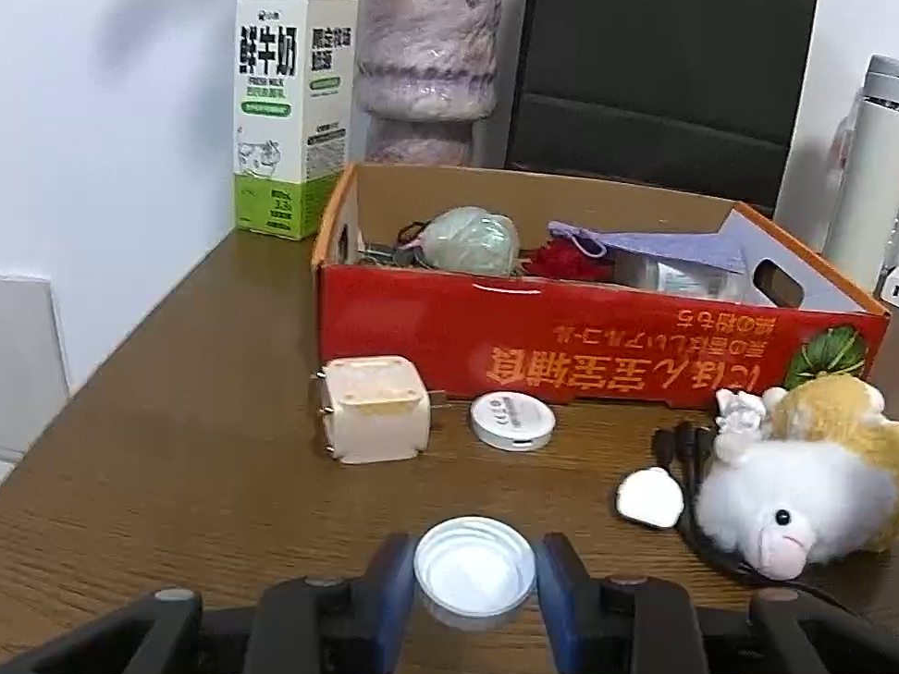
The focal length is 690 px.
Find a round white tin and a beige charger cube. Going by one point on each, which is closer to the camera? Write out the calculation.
Round white tin: at (511, 421), depth ≈ 32.7 cm
Beige charger cube: at (371, 410), depth ≈ 28.8 cm
Compare the depths: 28.8 < 32.7
Answer: beige charger cube
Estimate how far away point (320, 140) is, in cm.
50.9
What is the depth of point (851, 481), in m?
0.252
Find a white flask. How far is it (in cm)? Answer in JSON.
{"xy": [874, 174], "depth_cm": 53.6}
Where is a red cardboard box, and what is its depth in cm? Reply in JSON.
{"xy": [578, 354], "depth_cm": 34.2}
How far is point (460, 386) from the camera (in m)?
0.347
